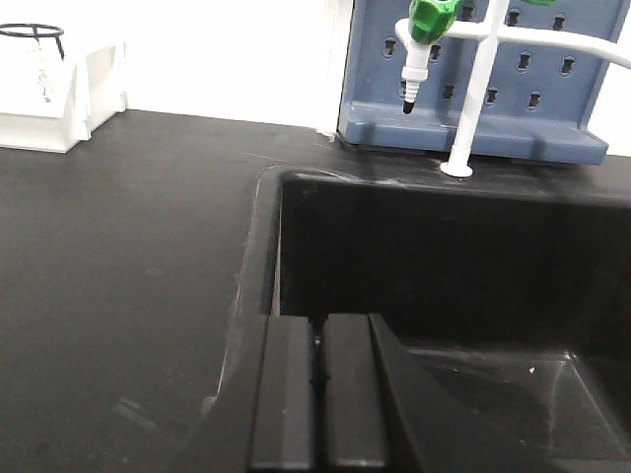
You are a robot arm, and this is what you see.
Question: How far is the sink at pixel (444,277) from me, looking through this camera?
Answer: about 27.0 in

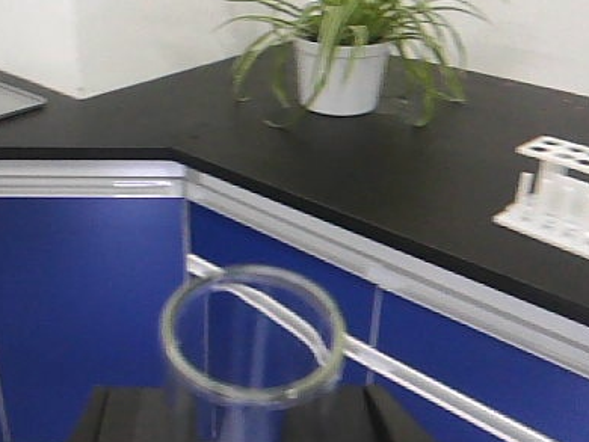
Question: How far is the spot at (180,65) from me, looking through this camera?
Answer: about 60.5 in

